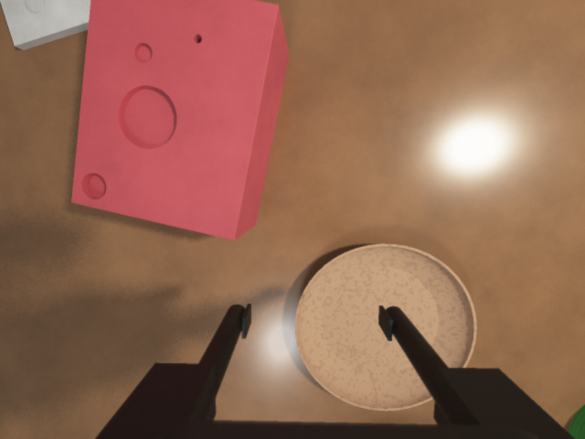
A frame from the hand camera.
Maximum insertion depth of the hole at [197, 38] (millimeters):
7 millimetres
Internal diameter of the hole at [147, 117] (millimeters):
41 millimetres
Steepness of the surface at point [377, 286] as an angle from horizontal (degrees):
0 degrees
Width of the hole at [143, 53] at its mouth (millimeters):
13 millimetres
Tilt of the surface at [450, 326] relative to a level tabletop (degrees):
27 degrees
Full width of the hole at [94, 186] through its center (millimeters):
19 millimetres
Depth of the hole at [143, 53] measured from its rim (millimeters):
3 millimetres
